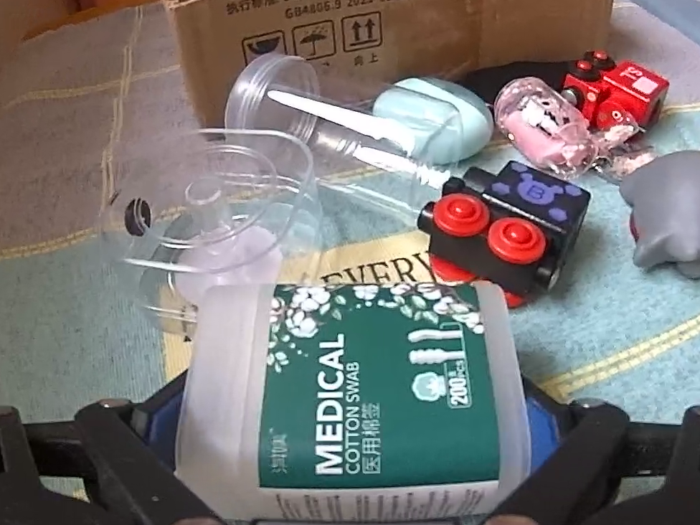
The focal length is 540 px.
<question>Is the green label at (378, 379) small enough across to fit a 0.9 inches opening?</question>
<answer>no</answer>
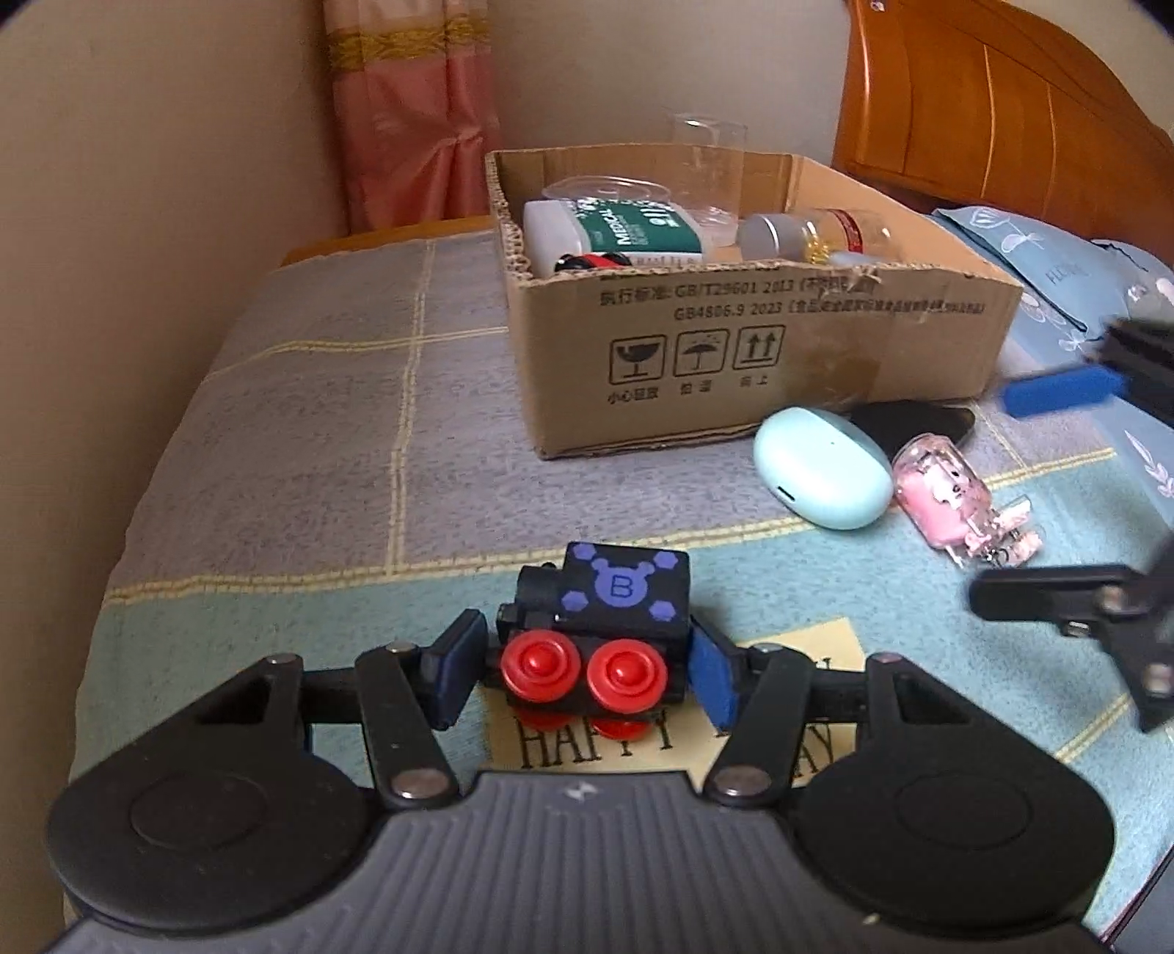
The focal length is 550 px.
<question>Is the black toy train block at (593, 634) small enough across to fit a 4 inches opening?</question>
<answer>yes</answer>
